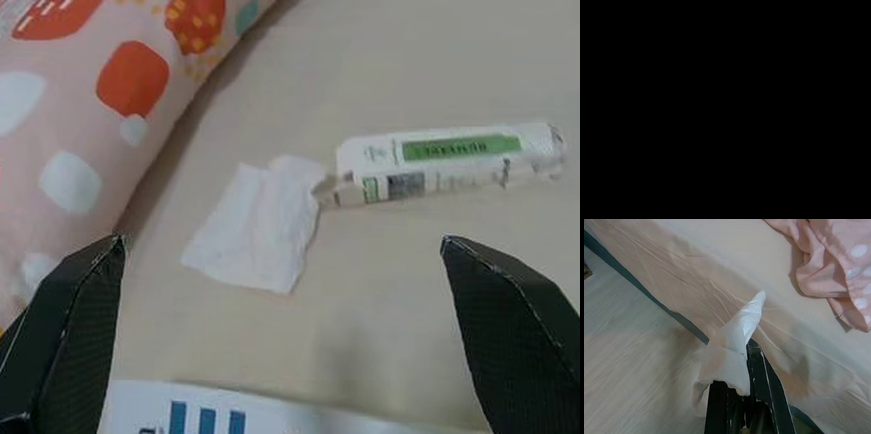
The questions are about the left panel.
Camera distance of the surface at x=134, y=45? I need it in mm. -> 388 mm
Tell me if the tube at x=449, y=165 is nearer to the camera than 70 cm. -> yes
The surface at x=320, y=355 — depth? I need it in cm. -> 31.7 cm
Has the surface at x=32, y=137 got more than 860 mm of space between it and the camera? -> no
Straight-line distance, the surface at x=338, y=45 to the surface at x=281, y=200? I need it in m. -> 0.196 m
